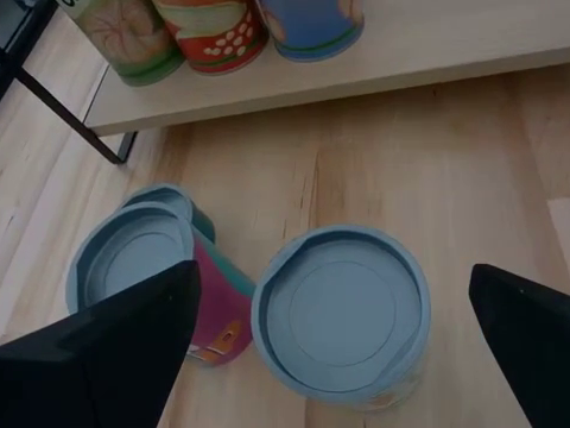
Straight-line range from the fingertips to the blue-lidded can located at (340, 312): 3.6 cm.
